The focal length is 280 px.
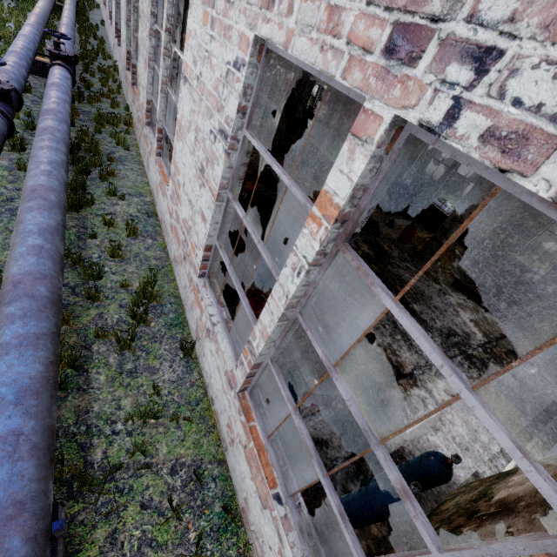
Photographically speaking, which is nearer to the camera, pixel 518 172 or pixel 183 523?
pixel 518 172

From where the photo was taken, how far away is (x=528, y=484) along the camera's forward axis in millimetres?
3182

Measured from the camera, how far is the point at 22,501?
2.07 meters

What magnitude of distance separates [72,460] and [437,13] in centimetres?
497

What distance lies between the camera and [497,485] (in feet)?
12.1

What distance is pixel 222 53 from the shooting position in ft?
10.4

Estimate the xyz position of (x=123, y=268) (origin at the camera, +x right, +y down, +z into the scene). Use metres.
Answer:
(-3.09, -0.20, 5.54)

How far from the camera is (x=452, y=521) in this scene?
132 inches

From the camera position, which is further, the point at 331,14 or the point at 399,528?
the point at 399,528

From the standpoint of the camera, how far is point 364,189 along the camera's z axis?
5.64 ft

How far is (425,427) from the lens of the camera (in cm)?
522

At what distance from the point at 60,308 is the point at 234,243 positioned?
3.22 meters

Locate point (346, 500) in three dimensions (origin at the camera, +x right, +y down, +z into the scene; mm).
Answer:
(819, 2667, 3340)

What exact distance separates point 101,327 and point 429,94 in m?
4.74

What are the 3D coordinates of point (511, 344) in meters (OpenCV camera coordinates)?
(7.14, 2.02, 8.55)

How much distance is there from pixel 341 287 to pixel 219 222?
4564mm

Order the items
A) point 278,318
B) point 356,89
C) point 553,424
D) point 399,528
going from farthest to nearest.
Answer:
point 553,424 > point 399,528 > point 278,318 > point 356,89

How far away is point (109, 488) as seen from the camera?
321 cm

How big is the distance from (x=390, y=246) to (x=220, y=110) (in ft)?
29.0

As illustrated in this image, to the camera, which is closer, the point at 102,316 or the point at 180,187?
the point at 102,316

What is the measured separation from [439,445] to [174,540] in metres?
4.54

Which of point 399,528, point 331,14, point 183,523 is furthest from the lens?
point 399,528

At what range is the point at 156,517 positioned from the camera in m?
3.17
